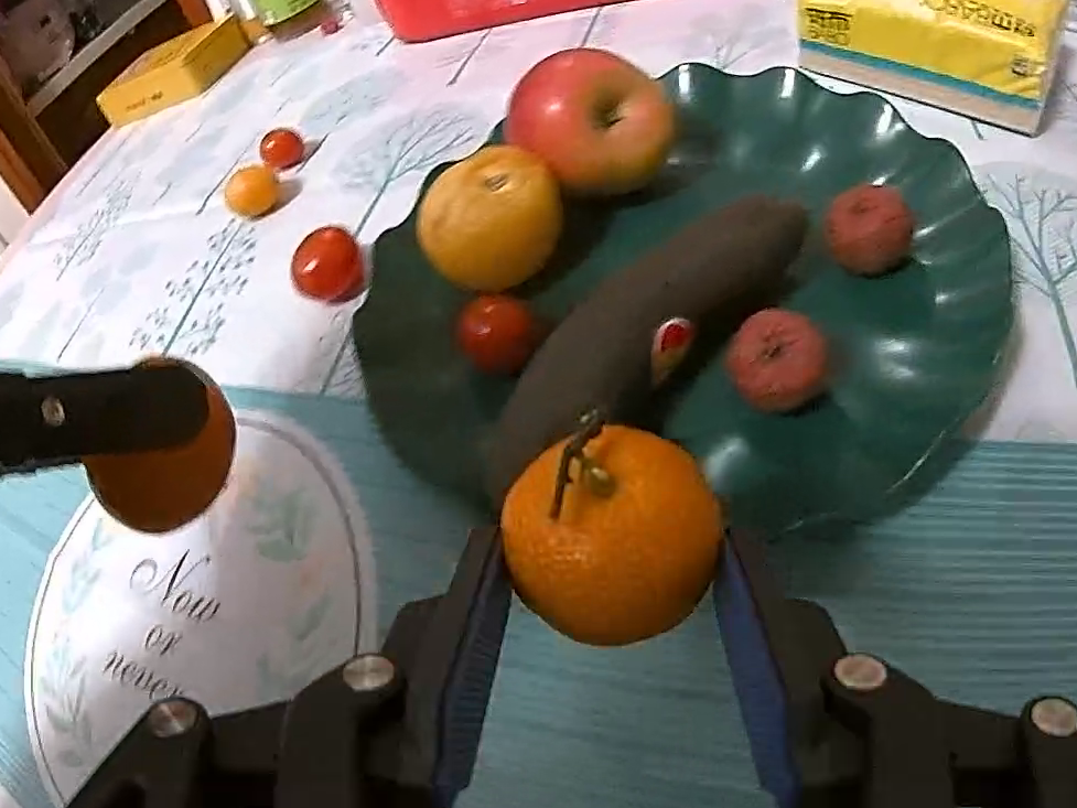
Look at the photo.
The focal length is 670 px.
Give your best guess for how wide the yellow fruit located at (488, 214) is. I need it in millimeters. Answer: 55
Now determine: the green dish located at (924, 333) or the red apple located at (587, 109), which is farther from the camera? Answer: red apple
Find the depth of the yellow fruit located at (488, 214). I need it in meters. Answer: 0.232
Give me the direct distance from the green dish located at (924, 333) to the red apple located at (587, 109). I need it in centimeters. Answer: 14.9
